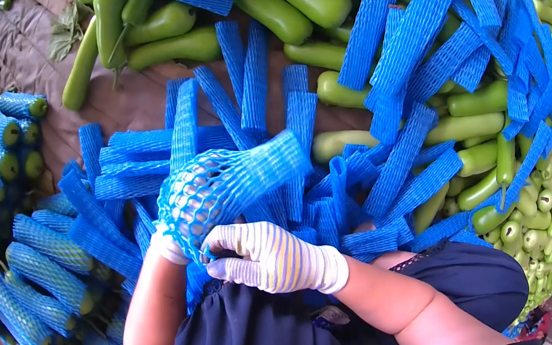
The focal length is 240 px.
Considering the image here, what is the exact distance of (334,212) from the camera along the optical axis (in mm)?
426

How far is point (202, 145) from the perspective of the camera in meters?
0.382

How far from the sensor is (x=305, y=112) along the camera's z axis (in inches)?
16.33

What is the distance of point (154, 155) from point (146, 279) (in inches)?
9.24

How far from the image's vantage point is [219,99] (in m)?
0.390

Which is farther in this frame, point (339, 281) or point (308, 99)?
point (308, 99)

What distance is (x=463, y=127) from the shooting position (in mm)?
374

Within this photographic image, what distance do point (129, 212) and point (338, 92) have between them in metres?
0.492

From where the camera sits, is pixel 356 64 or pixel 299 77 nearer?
pixel 356 64

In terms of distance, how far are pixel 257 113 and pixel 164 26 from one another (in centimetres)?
23.6

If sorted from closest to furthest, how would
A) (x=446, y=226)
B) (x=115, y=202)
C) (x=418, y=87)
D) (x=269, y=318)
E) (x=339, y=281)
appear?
(x=269, y=318) → (x=339, y=281) → (x=418, y=87) → (x=115, y=202) → (x=446, y=226)

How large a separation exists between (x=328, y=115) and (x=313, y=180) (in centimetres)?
13.8

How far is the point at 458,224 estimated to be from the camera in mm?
460

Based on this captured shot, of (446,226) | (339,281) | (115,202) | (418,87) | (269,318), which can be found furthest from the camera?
(446,226)

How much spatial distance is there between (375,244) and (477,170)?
0.920 ft

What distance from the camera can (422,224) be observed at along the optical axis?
0.493 m

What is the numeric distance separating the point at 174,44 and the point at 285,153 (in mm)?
341

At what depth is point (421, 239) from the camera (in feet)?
1.485

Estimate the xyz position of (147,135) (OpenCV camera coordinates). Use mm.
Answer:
(-231, -64, 372)

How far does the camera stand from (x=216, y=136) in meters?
0.404

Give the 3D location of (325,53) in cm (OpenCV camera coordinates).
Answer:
(9.6, -23.0, 40.7)

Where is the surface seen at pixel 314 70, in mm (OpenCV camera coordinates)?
(81, -209, 448)
